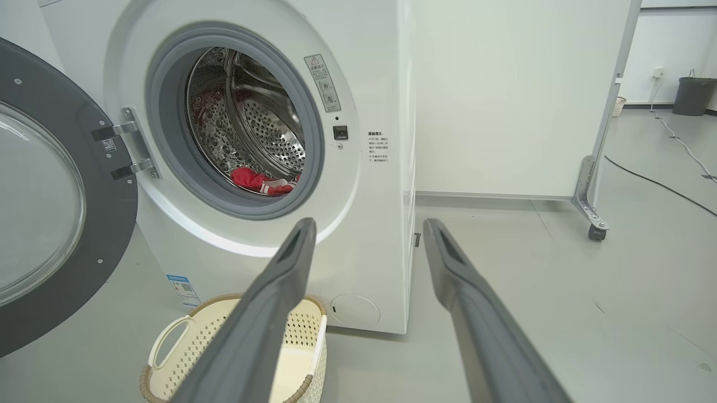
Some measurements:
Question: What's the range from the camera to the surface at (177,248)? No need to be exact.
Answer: 0.56 meters.

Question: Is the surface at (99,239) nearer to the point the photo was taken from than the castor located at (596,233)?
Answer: Yes.

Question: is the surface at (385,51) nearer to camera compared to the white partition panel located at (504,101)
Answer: Yes.

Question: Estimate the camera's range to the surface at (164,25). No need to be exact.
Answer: 0.37 meters.

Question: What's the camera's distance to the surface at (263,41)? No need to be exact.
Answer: 0.36 meters.

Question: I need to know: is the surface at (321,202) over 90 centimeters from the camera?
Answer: No.

